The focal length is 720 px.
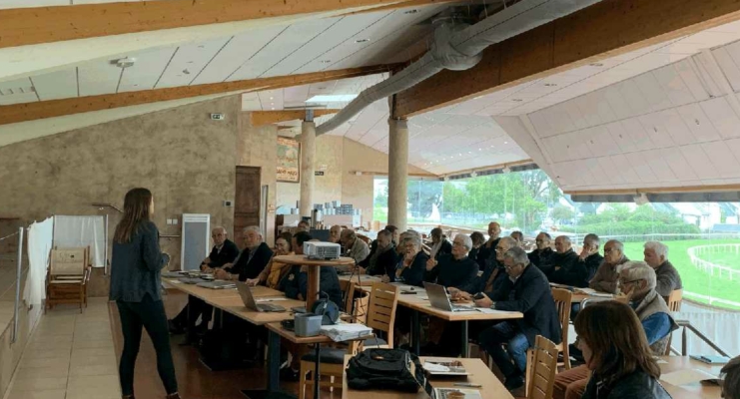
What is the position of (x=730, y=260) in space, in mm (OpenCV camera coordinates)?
(5181, 879, 10533)

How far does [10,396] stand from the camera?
570 centimetres

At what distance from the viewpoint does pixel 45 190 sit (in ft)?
41.5

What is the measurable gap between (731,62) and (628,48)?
2.56m

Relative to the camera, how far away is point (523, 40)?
9.53 metres

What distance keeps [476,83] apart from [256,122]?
1177cm

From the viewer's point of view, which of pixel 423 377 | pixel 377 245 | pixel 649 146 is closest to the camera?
pixel 423 377

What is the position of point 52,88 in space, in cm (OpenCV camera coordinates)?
(-464, -163, 1044)

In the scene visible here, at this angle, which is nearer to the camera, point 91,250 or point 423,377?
point 423,377

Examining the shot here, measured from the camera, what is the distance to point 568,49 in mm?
8535

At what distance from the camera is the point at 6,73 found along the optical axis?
6.66 meters

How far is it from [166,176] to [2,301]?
20.9ft

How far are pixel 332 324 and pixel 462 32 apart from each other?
15.7 ft

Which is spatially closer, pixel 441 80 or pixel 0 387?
pixel 0 387

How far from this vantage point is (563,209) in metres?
18.5

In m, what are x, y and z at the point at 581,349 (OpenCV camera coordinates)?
(0.79, 0.56, 2.75)

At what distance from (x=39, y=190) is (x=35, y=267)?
5.01 meters

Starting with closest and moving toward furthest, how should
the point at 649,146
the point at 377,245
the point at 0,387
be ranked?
the point at 0,387 < the point at 377,245 < the point at 649,146

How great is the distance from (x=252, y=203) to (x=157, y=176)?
3.16 metres

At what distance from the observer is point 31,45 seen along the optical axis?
6587 millimetres

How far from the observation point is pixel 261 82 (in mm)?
12672

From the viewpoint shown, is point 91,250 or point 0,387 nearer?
point 0,387

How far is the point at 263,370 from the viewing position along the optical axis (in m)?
6.83
